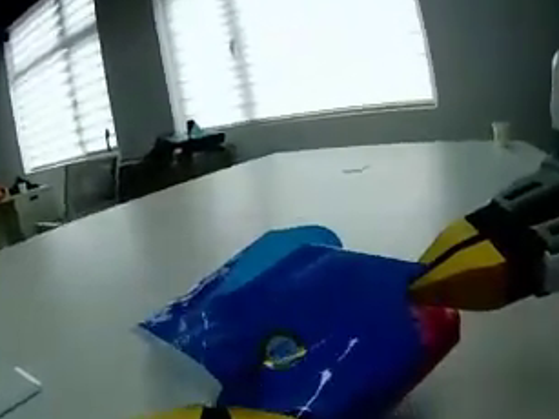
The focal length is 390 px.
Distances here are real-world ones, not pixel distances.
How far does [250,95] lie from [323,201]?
2.02m

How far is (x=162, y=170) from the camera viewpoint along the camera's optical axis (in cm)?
260.6

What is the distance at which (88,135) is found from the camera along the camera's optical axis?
10.989 feet

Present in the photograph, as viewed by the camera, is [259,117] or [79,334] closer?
[79,334]

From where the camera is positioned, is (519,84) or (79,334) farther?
(519,84)

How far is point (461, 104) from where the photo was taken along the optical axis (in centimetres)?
189.5

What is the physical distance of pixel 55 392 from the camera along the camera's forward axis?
217 millimetres

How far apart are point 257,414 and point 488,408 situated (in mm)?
144

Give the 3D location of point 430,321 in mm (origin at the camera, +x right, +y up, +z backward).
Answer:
(73, -52, -168)

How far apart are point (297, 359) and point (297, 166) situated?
106.9 centimetres

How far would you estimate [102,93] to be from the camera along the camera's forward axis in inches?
123.70

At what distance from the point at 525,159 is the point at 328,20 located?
5.514 ft

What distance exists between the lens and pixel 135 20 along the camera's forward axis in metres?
2.71

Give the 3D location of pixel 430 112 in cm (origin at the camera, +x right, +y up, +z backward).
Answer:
(85.6, 54.2, -199.2)

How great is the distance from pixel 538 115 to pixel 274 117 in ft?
5.41

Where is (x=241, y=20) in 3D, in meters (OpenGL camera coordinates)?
(-0.229, 1.294, -2.409)

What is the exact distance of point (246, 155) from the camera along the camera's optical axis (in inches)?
103.84

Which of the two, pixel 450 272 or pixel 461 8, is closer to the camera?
pixel 450 272

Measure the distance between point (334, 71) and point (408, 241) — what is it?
6.656 ft

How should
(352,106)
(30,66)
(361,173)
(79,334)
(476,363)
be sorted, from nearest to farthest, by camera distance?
(476,363), (79,334), (361,173), (352,106), (30,66)

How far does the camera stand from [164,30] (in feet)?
8.78

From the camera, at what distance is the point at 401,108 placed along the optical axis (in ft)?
6.79

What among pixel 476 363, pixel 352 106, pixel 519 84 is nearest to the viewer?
pixel 476 363
